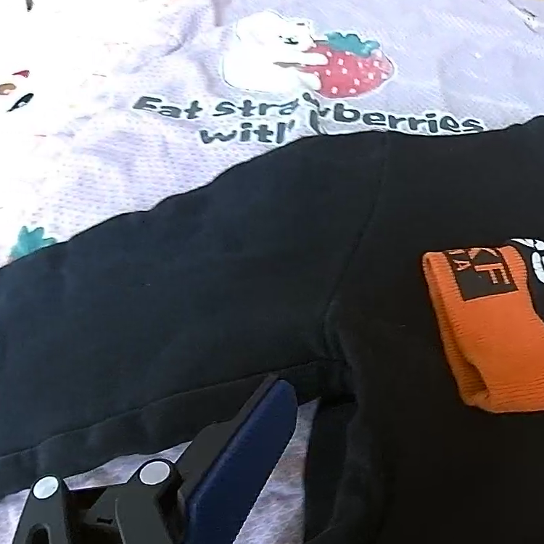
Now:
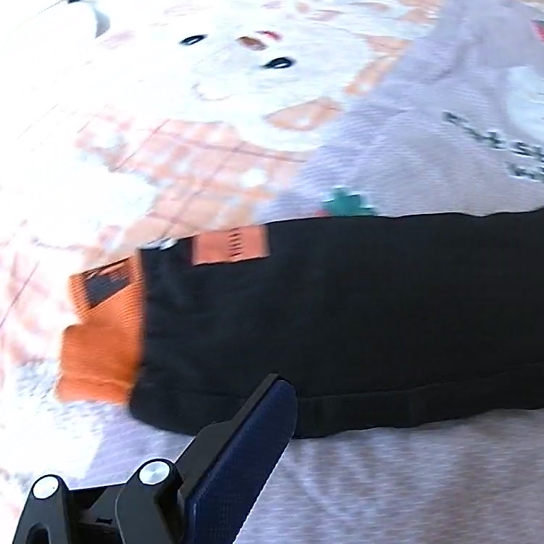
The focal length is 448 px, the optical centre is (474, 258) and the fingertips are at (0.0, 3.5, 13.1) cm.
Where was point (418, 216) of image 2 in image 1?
[85, 231]
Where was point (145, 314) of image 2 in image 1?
out of view
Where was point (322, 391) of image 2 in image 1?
out of view
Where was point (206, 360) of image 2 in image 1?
out of view
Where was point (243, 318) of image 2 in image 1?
out of view
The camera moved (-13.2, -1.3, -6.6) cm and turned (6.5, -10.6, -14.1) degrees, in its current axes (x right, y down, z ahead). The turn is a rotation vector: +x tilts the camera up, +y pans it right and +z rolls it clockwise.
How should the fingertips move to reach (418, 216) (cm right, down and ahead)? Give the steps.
Match in image 1: (85, 231)
Lens distortion: too large to triangulate
Estimated depth ≈ 27.5 cm
Right of the camera = (x - centre x) × depth / focal length = (418 - 474) × 27.5 / 448 = -3.4 cm
Down from the camera = (y - centre y) × depth / focal length = (216 - 258) × 27.5 / 448 = -2.6 cm
From the fingertips = (right, down, depth) - fingertips = (-3.4, -2.6, 27.5) - (0.0, 3.5, 13.1) = (-3.4, -6.1, 14.4) cm
Between the fingers? no
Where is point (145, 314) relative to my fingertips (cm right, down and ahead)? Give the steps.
Match in image 1: out of view, so can't triangulate
Estimated depth ≈ 17.2 cm
Right of the camera ≈ -15.9 cm
Down from the camera ≈ 2.7 cm
From the fingertips = (right, down, depth) - fingertips = (-15.9, 2.7, 17.2) - (0.0, 3.5, 13.1) = (-15.9, -0.8, 4.1) cm
Between the fingers? no
